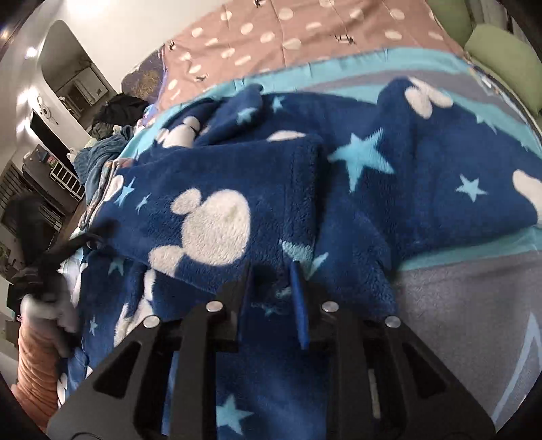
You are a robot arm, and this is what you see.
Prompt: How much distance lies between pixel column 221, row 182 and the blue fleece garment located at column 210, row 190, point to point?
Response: 12 mm

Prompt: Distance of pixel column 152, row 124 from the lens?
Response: 743 mm

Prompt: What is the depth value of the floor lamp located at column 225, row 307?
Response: not in frame

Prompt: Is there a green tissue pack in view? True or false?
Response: false

